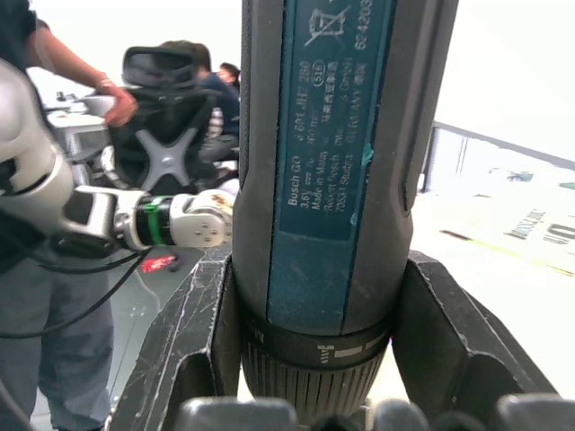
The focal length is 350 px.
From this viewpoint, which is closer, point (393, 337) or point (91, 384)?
point (393, 337)

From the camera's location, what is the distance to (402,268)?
2.86 inches

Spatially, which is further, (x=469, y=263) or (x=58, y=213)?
(x=469, y=263)

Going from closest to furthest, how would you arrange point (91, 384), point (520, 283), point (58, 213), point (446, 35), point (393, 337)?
point (446, 35) → point (393, 337) → point (58, 213) → point (520, 283) → point (91, 384)

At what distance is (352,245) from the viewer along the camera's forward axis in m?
0.063

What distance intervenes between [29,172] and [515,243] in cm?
61.8

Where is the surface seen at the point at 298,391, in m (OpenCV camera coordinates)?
(0.002, 0.039, 0.078)

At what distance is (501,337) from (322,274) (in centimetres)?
3.2

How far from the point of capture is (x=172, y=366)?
56 mm

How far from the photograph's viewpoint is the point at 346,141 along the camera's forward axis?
0.058m

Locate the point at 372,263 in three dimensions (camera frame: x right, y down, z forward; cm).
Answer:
(1.5, 0.9, 6.6)

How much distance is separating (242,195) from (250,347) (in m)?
0.036

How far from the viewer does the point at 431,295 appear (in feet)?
0.218

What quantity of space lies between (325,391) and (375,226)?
0.134 ft

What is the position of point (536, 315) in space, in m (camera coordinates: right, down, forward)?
(0.286, 0.118, 0.407)

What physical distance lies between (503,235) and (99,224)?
55.8 centimetres

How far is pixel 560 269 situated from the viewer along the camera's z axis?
50.5cm

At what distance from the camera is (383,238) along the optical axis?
0.064 metres

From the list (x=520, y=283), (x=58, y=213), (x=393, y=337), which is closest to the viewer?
(x=393, y=337)

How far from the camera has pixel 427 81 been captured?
0.058m

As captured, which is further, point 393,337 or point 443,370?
point 393,337

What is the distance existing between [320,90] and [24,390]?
0.822 metres

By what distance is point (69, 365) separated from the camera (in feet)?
2.640
